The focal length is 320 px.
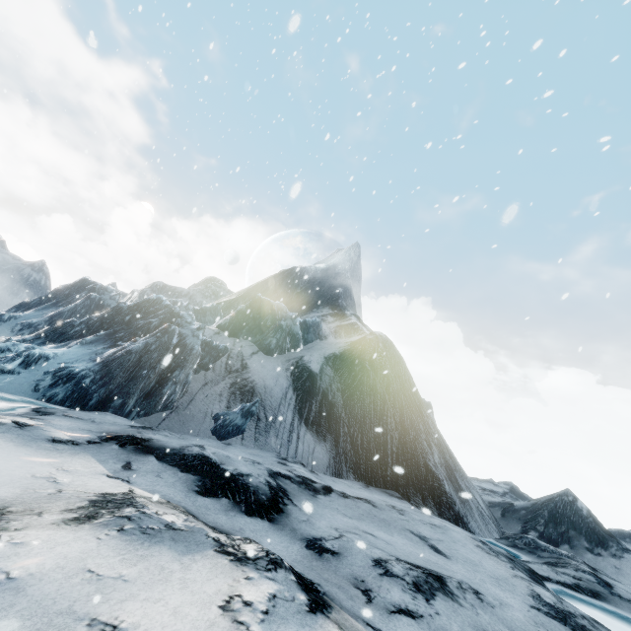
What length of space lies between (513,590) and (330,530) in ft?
14.4

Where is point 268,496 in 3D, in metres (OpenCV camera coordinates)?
(-1.05, 4.07, 7.09)

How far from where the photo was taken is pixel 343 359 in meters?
22.2

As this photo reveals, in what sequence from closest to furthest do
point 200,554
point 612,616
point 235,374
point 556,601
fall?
point 200,554
point 556,601
point 612,616
point 235,374

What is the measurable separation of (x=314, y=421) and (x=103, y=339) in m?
11.0

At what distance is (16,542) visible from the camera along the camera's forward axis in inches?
110

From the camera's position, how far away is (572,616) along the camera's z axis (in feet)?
21.4

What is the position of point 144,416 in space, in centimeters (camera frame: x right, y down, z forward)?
(-693, 410, 1279)

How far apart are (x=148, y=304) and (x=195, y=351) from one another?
4205mm

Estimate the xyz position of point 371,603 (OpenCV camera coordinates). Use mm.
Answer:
(743, 3845, 4207)

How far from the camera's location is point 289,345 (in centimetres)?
2303

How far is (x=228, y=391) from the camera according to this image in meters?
16.3

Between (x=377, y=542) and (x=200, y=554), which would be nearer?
(x=200, y=554)

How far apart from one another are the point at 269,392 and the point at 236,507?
35.3 ft

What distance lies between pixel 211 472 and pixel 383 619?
4.52 m

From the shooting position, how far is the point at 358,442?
17078 millimetres

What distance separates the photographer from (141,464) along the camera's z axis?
667 centimetres

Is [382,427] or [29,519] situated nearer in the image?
[29,519]

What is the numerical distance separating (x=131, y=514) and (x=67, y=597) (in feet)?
5.18

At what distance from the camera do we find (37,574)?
248cm

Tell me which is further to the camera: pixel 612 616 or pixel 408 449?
pixel 408 449

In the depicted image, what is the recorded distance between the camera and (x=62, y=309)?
77.4 ft

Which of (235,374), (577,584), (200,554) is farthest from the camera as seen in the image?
(235,374)
